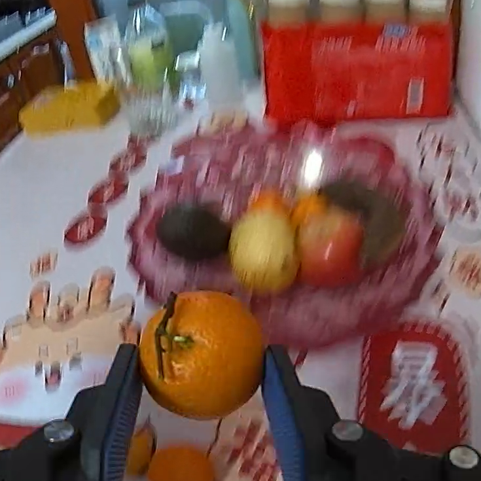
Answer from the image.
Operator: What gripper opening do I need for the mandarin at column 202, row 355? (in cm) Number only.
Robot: 3.5
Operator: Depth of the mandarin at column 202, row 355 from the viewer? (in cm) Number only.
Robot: 10.3
